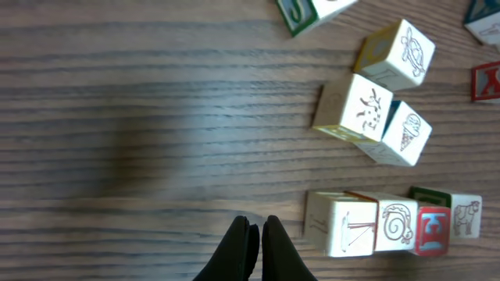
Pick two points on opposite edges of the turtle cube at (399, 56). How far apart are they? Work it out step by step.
Physical size ≈ 4.3 cm
Edges: (365, 39), (427, 70)
Size in pixels = sqrt((427 - 365)^2 + (70 - 39)^2) = 69 px
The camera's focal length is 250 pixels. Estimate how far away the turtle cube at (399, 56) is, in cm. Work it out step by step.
Distance = focal length * physical size / size in pixels = 250 * 4.3 / 69 = 15.6 cm
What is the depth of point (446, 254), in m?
0.205
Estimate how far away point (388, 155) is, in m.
0.159
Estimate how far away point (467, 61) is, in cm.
21.1
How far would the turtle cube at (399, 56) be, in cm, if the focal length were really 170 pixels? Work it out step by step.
Distance = focal length * physical size / size in pixels = 170 * 4.3 / 69 = 10.6 cm
